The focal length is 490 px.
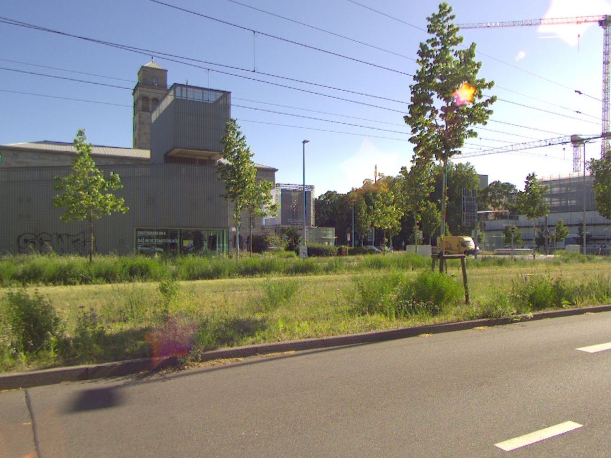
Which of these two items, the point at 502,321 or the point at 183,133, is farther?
the point at 183,133

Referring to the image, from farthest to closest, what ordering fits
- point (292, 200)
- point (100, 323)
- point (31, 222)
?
point (292, 200) > point (31, 222) > point (100, 323)

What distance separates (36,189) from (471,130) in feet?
104

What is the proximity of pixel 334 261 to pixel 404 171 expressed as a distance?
699 cm

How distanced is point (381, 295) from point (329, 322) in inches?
90.3

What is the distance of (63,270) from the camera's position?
47.0ft

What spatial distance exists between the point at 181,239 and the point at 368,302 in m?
30.6

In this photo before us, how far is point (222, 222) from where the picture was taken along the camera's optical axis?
130ft

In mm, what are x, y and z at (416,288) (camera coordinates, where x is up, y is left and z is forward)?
(-1115, -2165, 9510)

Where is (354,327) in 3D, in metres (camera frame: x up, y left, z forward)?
(-1.39, -0.71, 7.16)

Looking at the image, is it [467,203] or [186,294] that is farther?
[467,203]

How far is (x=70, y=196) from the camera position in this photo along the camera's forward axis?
29.2 metres

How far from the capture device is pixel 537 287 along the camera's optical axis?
33.3ft

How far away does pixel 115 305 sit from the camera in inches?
337

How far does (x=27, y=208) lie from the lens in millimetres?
32960

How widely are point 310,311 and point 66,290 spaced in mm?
6408

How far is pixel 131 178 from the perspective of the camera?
36233mm

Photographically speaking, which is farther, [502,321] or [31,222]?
[31,222]

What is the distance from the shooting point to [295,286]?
38.8 feet

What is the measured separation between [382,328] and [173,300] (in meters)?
3.92

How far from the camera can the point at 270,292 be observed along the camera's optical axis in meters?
9.61

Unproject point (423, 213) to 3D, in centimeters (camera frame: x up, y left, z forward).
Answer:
(179, -1394, 5813)

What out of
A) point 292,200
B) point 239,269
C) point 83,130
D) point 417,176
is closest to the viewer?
point 239,269
